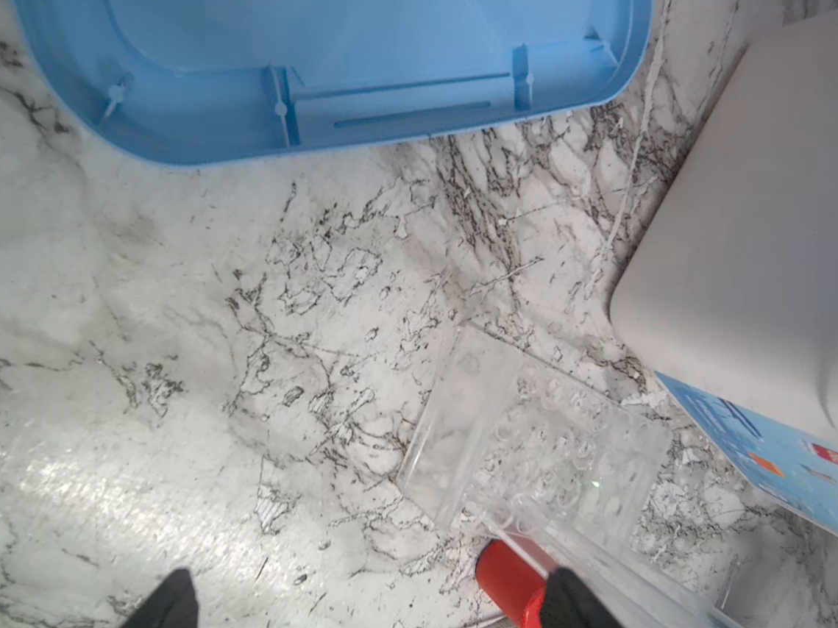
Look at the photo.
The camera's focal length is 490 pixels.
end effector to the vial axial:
4in
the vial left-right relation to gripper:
right
